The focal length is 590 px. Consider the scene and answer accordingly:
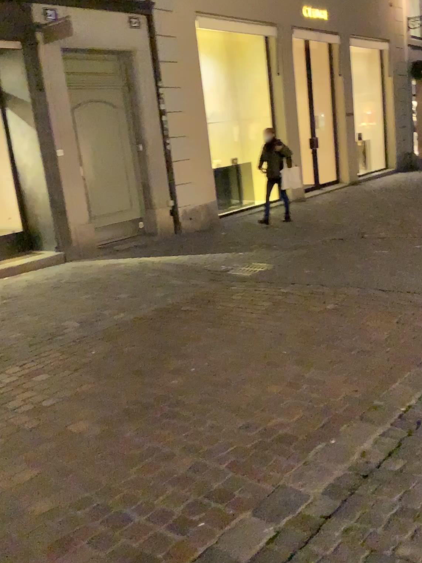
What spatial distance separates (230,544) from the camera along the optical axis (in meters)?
2.07

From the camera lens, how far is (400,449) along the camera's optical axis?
253 cm

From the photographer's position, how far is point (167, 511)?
2.29 meters

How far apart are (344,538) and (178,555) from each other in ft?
1.87

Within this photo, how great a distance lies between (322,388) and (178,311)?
79.0 inches

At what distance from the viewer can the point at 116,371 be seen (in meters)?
3.77

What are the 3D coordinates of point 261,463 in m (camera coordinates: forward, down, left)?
(2.54, 0.78, -0.22)

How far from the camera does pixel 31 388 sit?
3668 mm

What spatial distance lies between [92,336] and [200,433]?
6.43ft

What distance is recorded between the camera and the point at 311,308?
4.56m

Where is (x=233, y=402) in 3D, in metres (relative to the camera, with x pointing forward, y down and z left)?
(3.15, 0.64, -0.12)

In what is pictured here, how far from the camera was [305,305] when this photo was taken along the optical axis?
4.64m

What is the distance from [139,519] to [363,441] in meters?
1.04

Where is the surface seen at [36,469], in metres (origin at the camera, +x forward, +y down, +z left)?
(2.71, 0.84, 0.78)

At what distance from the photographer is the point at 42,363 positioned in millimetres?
4087

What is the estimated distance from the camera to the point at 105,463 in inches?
105
